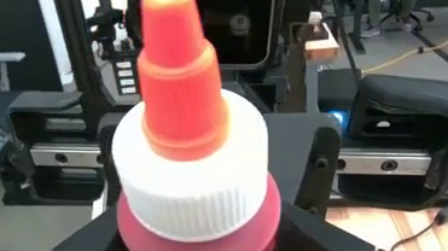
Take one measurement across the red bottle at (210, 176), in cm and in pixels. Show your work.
Real span ≈ 2.7 cm
Endpoints: (121, 183), (268, 172)
Span in pixels = √((268 - 121)² + (183 - 172)²) = 147 px
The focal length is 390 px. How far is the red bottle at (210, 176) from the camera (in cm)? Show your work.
Distance from the camera = focal length × real span / span in pixels = 390 × 2.7 / 147 = 7.2 cm
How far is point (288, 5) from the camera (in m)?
0.15
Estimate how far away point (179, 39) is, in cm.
5.1
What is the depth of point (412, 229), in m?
0.64
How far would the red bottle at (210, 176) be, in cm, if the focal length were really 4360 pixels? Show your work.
Distance from the camera = focal length × real span / span in pixels = 4360 × 2.7 / 147 = 80.1 cm
